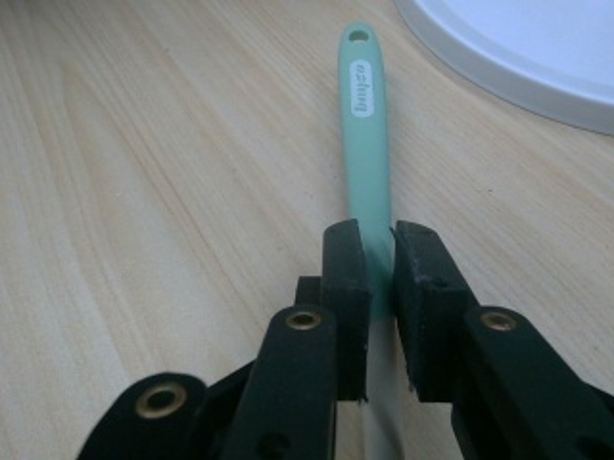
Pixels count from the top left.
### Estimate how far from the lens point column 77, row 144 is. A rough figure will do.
Relative to the camera, point column 77, row 144 sits at a depth of 16 centimeters.

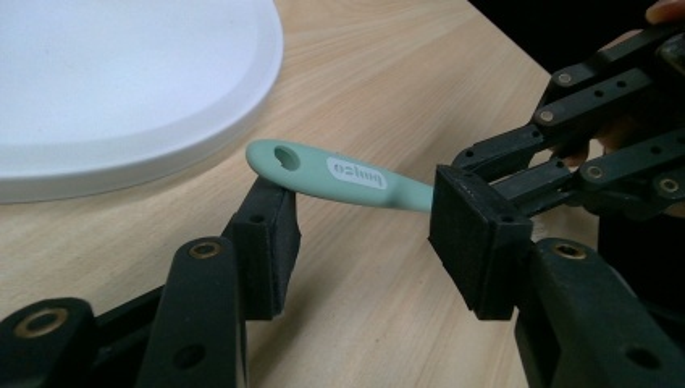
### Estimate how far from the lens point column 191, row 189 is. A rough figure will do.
Relative to the camera, point column 191, row 189 sits at a depth of 13 centimeters.

